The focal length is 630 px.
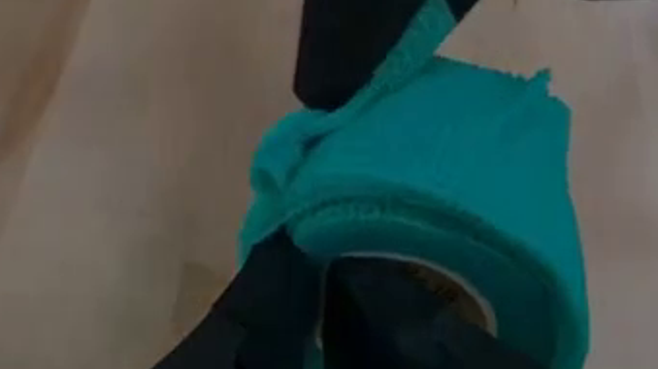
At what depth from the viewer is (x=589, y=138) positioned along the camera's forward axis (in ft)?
0.787

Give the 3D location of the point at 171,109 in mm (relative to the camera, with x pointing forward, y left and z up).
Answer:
(162, 42, 20)

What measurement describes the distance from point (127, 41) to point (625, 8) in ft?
0.739

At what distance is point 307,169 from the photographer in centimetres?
9.7

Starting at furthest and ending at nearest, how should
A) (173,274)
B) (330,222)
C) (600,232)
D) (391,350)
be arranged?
(600,232), (173,274), (330,222), (391,350)

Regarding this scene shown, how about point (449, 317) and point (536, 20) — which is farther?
point (536, 20)

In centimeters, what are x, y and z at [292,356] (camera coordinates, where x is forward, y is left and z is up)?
(6.5, 0.4, -1.7)

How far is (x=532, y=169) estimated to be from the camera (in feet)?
0.352

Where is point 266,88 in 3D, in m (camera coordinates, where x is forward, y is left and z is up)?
(0.179, 0.018, 0.028)

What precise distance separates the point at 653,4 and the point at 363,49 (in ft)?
0.810

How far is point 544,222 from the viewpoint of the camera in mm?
102

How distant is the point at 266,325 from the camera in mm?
70

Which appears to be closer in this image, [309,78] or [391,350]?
[391,350]

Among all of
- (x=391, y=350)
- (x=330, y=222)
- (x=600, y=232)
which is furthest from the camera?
(x=600, y=232)

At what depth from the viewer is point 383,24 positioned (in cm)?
10.6

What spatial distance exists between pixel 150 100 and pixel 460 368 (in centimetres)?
12.0

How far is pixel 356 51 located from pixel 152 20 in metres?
0.086

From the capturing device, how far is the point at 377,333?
7.2cm

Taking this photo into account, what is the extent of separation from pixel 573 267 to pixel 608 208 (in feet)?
0.462

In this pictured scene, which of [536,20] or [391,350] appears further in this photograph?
[536,20]

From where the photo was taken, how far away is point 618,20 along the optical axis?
0.281m

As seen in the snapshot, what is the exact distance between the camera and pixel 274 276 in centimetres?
8.4
